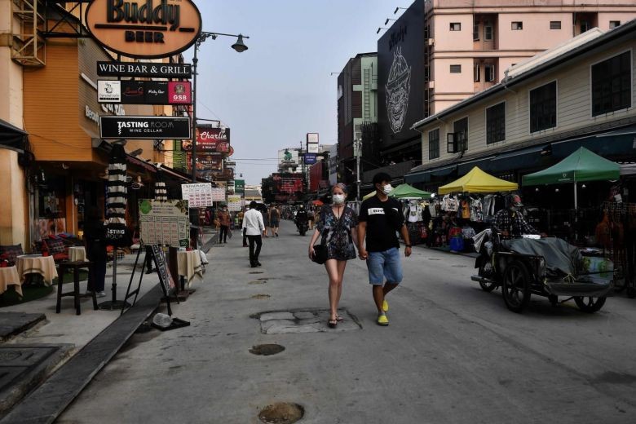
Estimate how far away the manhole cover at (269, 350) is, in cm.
525.0
